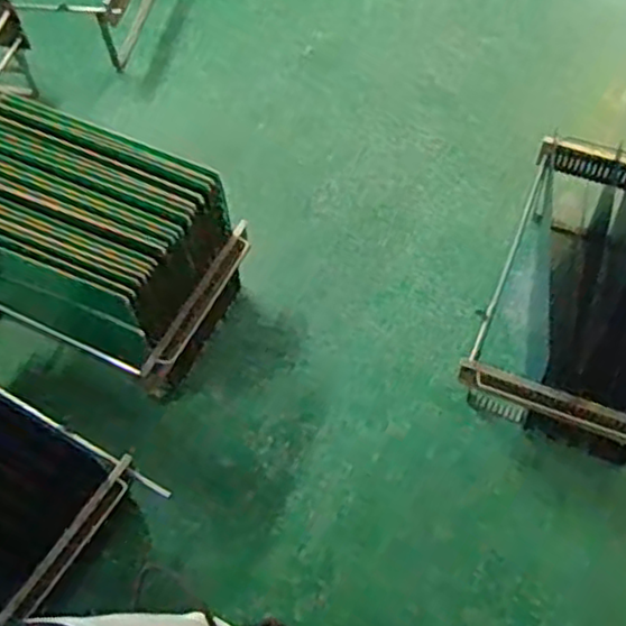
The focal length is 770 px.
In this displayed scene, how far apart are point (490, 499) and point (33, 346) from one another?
116.1 centimetres

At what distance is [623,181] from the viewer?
5.873 ft

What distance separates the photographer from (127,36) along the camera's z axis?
8.560 ft

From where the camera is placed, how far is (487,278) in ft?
6.488

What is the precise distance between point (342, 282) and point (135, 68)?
1109 millimetres

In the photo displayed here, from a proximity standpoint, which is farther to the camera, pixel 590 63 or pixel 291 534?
pixel 590 63

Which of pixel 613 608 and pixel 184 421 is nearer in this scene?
pixel 613 608

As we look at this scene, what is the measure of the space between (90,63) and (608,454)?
6.346 ft

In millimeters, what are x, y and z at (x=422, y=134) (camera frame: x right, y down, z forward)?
(330, -539, 2294)

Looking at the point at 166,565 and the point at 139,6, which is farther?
the point at 139,6

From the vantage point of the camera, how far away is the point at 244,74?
246.8cm

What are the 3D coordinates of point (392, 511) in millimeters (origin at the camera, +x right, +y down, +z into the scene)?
(170, 425, 1641)

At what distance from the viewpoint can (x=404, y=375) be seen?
6.061 ft

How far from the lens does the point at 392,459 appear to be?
1.716m

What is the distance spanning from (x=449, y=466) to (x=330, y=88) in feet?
4.242

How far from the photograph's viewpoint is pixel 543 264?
75.20 inches

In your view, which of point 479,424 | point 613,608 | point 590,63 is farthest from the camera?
point 590,63

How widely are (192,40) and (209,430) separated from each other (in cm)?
148.4

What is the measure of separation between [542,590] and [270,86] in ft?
5.420

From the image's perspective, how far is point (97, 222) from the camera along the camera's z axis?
1.634 metres

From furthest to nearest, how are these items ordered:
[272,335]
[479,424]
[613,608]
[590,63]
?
[590,63] > [272,335] > [479,424] > [613,608]

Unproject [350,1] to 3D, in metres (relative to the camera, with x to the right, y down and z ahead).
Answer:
(0.133, -1.096, 2.685)

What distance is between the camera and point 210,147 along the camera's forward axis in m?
2.291
